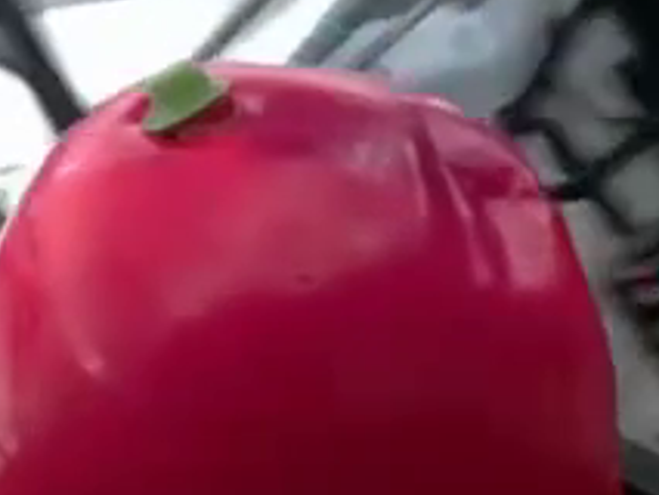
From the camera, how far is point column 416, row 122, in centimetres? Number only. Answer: 8.6
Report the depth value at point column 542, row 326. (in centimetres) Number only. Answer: 8.1
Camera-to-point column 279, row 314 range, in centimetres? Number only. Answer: 7.4
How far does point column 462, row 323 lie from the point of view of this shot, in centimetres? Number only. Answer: 7.7
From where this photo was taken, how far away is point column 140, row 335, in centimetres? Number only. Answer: 7.3
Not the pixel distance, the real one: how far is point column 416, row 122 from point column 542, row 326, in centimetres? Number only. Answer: 2.0
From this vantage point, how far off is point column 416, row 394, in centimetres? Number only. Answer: 7.6
